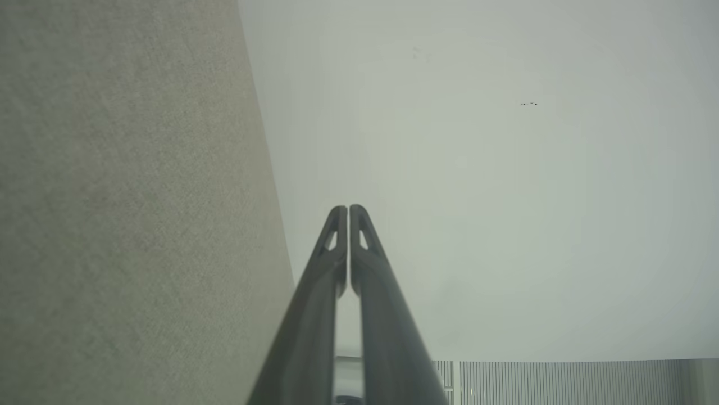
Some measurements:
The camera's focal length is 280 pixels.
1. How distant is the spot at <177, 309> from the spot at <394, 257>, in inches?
27.7 in
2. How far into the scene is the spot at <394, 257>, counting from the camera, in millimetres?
839 mm
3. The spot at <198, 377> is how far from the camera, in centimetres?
21.3 cm
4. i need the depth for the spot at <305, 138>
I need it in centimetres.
63.7 cm
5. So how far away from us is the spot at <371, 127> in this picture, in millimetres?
614 mm
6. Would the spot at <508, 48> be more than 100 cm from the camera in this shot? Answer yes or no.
no
